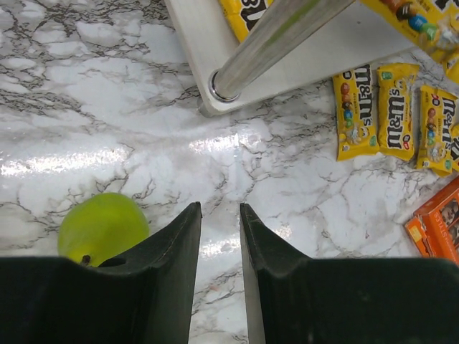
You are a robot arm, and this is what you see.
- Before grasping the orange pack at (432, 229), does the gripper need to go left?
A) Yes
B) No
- B
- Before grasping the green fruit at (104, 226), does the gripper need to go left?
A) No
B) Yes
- B
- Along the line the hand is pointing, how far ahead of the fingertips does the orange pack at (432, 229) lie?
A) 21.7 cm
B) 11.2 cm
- B
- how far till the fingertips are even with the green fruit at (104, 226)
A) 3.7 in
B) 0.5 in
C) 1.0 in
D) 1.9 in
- C
